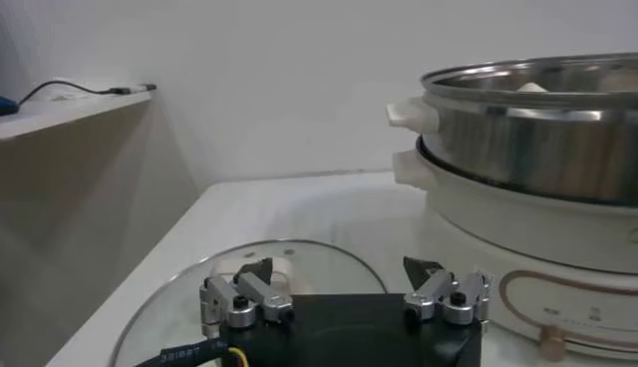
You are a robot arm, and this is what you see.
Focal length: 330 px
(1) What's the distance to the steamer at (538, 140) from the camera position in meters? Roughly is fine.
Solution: 0.23 m
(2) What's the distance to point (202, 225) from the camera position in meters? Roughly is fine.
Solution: 0.56 m
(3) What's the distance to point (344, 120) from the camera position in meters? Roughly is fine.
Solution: 0.68 m
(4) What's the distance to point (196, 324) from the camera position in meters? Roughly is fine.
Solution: 0.36 m
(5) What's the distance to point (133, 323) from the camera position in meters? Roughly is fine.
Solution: 0.36 m
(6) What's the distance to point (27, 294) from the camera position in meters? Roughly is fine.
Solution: 0.91 m
